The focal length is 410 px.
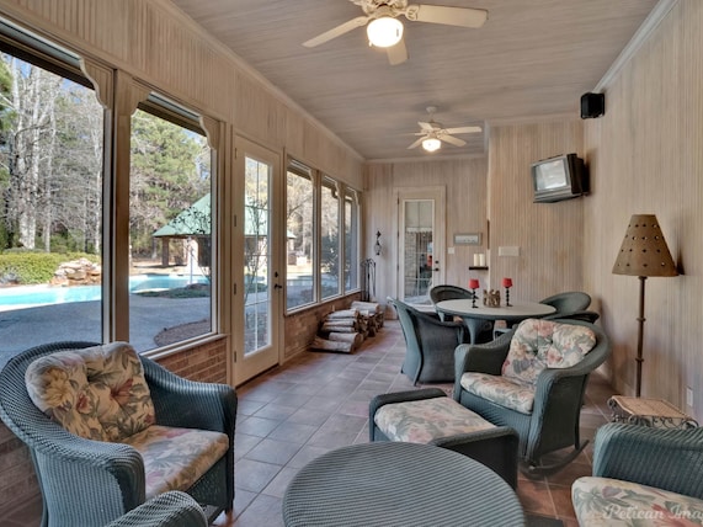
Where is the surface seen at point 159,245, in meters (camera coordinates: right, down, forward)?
(-1.39, -0.13, 2.97)

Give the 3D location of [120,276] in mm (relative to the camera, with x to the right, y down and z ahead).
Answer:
(-1444, 81, 2555)

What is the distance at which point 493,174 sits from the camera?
5.59m

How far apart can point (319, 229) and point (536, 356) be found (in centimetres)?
361

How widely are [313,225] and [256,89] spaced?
2.09 meters

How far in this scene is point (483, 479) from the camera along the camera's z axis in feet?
4.82

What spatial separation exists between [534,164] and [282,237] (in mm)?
3259

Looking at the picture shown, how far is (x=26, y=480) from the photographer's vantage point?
200 cm

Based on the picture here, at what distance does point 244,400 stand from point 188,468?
6.57 feet

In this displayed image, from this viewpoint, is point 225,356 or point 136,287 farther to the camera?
point 225,356

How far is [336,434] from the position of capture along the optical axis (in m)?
2.88

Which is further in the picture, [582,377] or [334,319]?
[334,319]

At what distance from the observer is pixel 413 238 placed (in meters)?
7.64

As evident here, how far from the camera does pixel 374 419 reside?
2203mm

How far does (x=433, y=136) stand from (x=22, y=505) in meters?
4.66

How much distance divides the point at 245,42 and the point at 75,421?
9.90ft

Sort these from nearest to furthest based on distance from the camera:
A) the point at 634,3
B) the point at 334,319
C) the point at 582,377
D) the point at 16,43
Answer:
the point at 16,43 < the point at 582,377 < the point at 634,3 < the point at 334,319

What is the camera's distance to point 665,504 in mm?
1368

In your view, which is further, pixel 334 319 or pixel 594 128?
pixel 334 319

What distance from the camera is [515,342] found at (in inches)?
115

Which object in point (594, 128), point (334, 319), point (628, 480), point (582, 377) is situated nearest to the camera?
point (628, 480)

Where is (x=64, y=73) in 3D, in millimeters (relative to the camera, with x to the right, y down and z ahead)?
(-1609, -1067, 2293)

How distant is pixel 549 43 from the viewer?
11.4 ft
